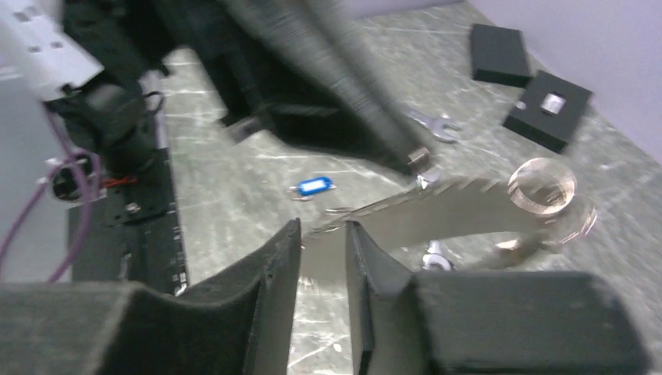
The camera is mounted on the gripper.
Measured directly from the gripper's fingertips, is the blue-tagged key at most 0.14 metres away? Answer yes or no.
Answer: No
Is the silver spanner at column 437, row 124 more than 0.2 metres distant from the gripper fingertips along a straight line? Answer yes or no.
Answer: Yes
